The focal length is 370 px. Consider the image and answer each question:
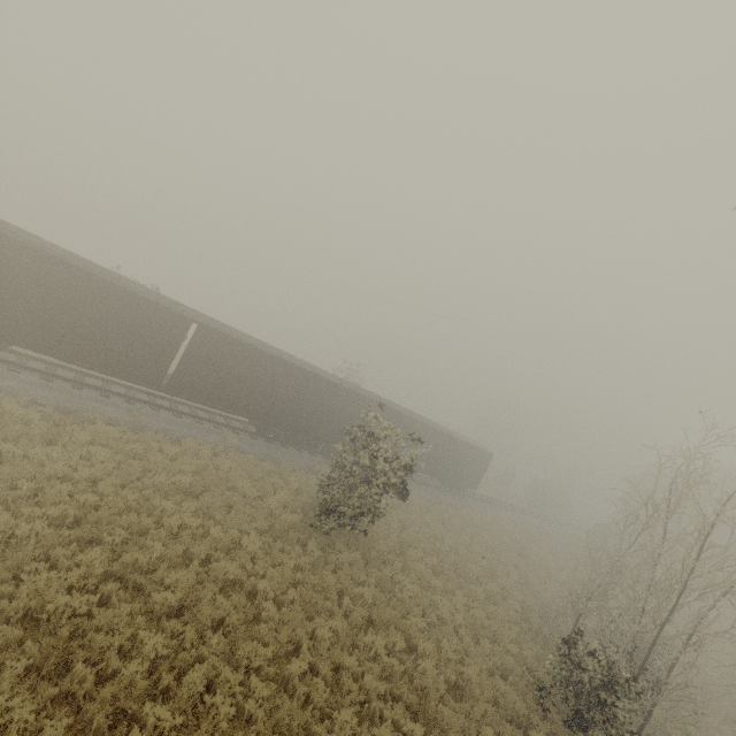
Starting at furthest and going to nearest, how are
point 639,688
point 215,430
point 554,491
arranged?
point 554,491
point 215,430
point 639,688

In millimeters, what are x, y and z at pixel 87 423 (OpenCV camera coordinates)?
(-10588, 2109, 13914)

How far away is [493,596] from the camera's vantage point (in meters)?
16.5

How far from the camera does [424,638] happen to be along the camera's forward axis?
1142cm

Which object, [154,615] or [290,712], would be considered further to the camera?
[154,615]

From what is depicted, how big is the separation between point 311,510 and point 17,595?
10.0 metres

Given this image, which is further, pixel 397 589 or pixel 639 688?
pixel 397 589

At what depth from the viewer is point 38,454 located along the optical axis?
35.6 feet

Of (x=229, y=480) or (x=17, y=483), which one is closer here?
(x=17, y=483)

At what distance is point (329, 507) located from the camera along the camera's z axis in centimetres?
1419

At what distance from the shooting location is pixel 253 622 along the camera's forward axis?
30.5ft

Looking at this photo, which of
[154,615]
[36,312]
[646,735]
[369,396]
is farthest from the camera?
[369,396]

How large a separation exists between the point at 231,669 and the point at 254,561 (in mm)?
4639

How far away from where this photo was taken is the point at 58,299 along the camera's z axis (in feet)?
45.7

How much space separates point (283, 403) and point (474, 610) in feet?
42.7

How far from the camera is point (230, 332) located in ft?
58.6

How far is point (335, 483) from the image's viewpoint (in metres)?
14.5

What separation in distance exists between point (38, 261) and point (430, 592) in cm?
1915

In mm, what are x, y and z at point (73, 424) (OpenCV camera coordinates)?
(-10539, 2034, 13148)

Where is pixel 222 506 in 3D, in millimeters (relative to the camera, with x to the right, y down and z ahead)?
(-5065, 4825, 12812)

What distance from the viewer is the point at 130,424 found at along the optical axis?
51.0ft

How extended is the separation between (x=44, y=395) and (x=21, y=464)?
5.16 metres

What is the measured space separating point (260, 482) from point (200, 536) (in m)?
5.48
